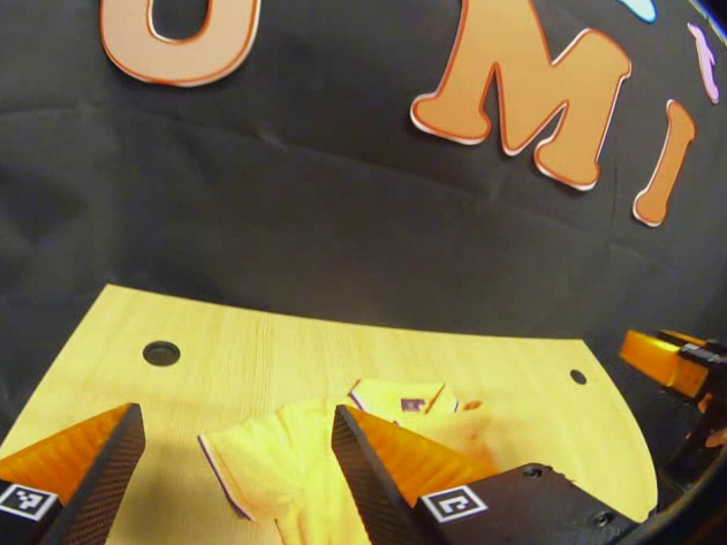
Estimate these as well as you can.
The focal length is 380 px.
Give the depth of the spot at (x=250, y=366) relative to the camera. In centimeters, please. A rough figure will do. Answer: The camera is 50 cm from the spot at (x=250, y=366).
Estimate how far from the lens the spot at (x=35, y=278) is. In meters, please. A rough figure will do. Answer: That's 0.48 m.
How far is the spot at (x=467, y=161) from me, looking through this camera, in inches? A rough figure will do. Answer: Maybe 20 in.
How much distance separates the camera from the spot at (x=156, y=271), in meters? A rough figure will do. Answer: About 0.57 m from the camera.
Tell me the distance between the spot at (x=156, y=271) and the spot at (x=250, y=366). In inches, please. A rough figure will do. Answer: My estimate is 11 in.
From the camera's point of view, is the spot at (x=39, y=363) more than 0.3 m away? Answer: Yes
